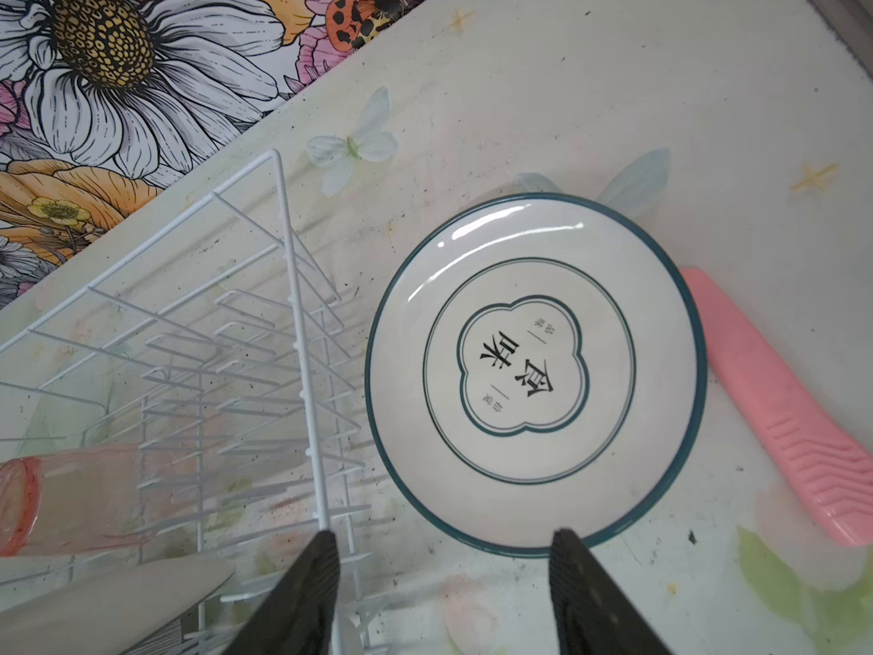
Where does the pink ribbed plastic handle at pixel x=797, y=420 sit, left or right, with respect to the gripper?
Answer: The pink ribbed plastic handle at pixel x=797, y=420? right.
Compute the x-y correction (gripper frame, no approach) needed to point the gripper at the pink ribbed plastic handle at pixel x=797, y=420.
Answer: It's 6.8 in right and 1.2 in down in the gripper's frame.
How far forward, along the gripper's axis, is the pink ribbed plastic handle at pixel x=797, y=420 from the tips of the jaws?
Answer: About 3.3 in along the axis.
